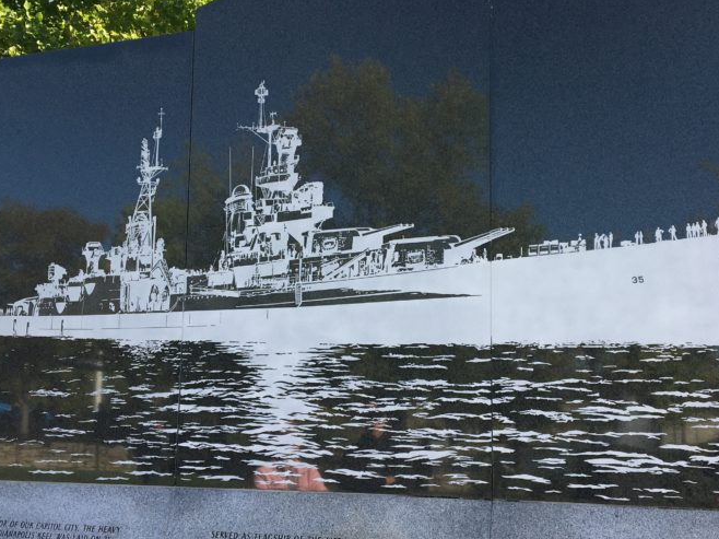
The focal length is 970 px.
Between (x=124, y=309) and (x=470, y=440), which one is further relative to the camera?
(x=124, y=309)

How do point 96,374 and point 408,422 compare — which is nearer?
point 408,422

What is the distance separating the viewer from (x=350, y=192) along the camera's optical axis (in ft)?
23.2

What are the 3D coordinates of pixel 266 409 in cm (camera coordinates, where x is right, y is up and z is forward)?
(-67, -101, 700)

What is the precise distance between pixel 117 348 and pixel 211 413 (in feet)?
3.50

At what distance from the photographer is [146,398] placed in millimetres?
7496

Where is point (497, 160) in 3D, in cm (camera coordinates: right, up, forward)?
(93, 74, 659)

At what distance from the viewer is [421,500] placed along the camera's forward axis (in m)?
6.24

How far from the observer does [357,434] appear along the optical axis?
21.7ft

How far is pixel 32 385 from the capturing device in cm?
799

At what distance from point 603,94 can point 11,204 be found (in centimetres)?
514

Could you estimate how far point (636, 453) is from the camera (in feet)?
19.0

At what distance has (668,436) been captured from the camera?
18.8ft

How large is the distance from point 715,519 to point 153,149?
5.11 meters

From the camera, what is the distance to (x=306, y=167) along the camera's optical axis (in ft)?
23.9

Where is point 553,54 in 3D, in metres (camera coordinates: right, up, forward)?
(1.30, 1.45, 6.57)

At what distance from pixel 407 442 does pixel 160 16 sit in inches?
462

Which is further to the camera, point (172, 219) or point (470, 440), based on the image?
point (172, 219)

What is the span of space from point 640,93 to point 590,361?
175 centimetres

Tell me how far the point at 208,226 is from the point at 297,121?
3.55 feet

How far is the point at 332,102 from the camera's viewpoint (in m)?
7.25
